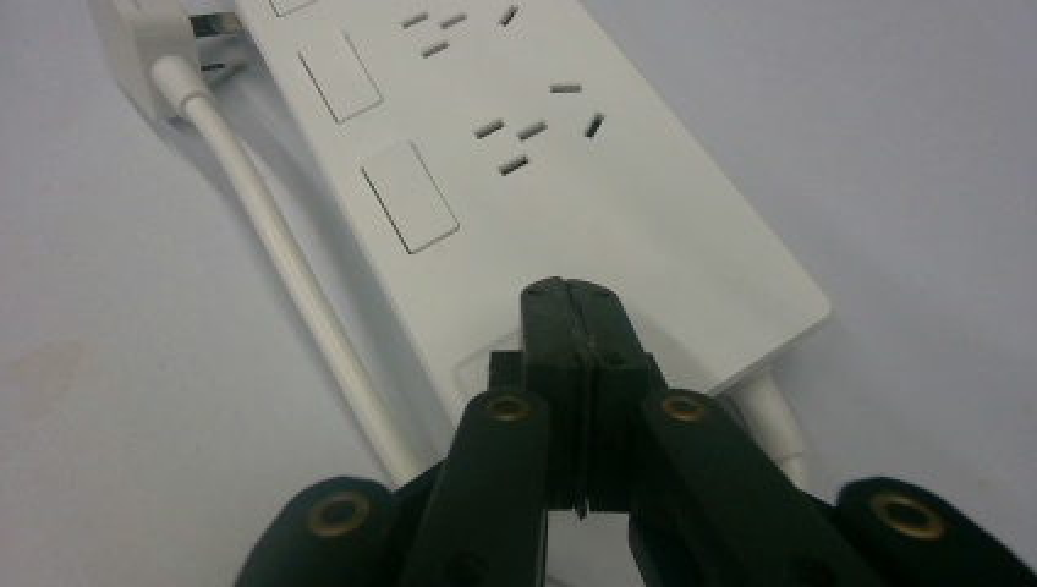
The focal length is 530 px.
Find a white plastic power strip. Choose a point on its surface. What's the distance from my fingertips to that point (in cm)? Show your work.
Where the fingertips would meet: pixel (559, 324), depth ≈ 11.2 cm
White plastic power strip: pixel (519, 172), depth ≈ 12.7 cm
Forward = object depth - fingertip depth = 12.7 - 11.2 = 1.5 cm
Right of the fingertips ≈ -0.8 cm
Down from the fingertips ≈ -3.5 cm
Straight-line distance = √(forward² + right² + down²) = √(1.5² + (-0.8)² + (-3.5)²) = 3.9 cm
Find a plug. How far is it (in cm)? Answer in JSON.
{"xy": [145, 30], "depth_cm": 14.0}
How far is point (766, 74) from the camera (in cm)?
16.7
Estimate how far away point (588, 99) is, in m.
0.134
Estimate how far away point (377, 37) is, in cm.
14.6
